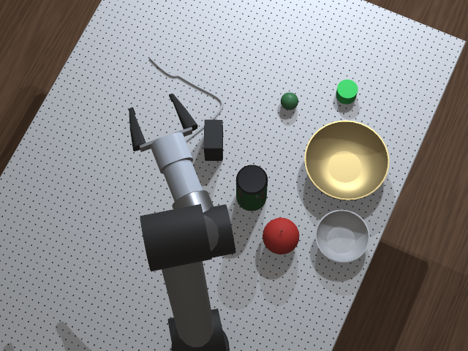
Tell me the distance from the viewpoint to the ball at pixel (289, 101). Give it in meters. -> ~2.20 m
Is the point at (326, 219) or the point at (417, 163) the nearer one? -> the point at (326, 219)
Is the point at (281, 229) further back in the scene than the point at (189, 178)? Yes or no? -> yes
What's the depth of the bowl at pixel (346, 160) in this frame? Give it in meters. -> ~2.19 m
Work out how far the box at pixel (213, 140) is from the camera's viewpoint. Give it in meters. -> ~2.13 m
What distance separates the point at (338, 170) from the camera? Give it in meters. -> ~2.18 m
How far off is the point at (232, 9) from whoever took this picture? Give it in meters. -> ~2.32 m
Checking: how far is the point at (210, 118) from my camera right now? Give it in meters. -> ~2.22 m
